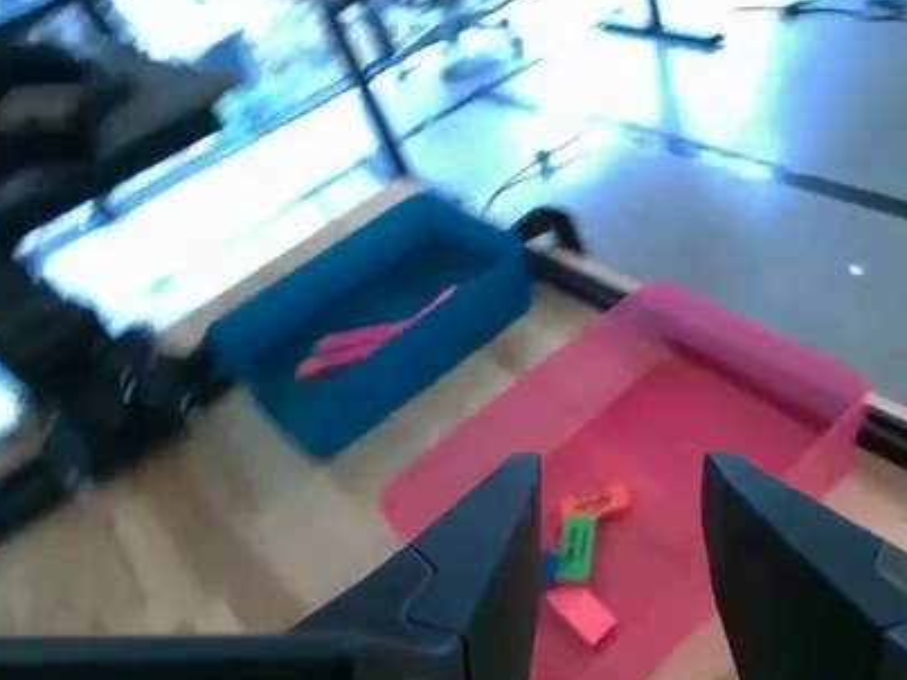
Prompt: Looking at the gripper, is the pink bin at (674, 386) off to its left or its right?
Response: right

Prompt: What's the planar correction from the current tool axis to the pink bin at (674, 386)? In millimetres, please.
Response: right by 73 millimeters / down by 158 millimeters

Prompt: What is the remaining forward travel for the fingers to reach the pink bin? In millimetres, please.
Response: 414 millimeters

